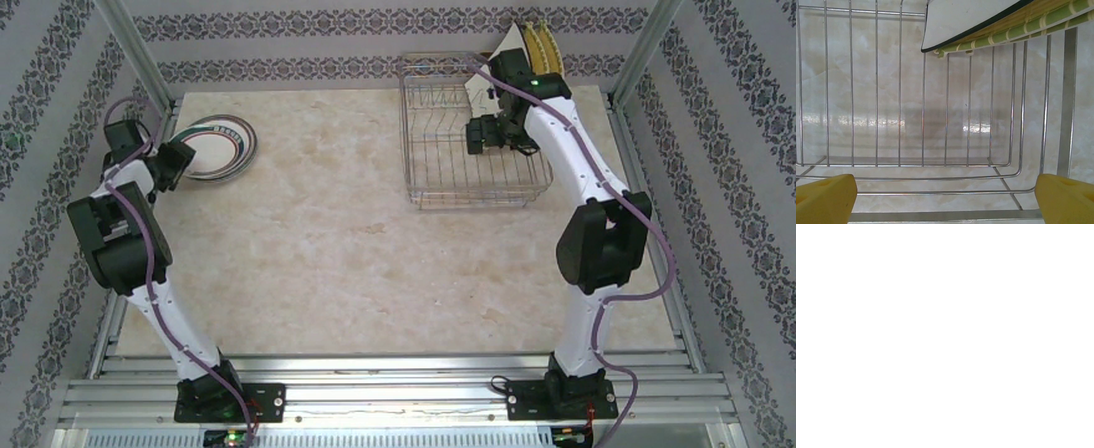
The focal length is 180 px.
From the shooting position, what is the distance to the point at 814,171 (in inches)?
10.04

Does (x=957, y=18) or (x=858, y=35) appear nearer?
(x=957, y=18)

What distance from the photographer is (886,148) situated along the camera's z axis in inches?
10.24

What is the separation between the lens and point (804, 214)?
0.061 m

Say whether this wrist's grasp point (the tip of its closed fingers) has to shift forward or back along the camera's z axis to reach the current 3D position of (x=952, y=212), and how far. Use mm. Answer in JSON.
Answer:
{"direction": "forward", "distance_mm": 72}

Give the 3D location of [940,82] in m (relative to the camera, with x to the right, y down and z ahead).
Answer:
(-0.006, -0.045, 0.261)

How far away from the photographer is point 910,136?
262mm

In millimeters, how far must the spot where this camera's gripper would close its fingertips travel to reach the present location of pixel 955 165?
178

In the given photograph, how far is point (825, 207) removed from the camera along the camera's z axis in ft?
0.234

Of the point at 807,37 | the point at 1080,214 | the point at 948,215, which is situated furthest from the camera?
the point at 807,37

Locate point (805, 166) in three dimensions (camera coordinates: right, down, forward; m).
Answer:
(-0.196, 0.072, 0.253)

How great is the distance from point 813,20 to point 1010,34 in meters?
0.256

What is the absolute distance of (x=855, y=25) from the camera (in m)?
0.248

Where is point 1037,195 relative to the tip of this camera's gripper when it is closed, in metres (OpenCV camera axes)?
(0.047, 0.007, 0.001)

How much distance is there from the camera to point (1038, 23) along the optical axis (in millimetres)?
132

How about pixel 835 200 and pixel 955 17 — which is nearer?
pixel 835 200

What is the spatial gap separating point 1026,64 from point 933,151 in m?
0.185

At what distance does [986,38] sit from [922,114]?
0.133 meters

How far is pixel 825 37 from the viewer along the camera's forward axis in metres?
0.245

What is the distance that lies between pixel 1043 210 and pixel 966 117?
183 millimetres

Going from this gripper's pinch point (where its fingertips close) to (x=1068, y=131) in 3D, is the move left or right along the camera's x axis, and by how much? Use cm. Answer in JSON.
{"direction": "right", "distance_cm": 11.2}

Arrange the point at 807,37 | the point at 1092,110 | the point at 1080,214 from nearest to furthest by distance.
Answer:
the point at 1080,214, the point at 807,37, the point at 1092,110

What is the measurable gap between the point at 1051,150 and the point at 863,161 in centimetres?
27.9

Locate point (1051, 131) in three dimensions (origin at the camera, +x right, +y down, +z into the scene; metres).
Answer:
(0.161, 0.026, 0.276)

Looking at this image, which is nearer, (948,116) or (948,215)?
(948,215)

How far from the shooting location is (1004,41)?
160 mm

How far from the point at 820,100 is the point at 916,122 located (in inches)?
5.35
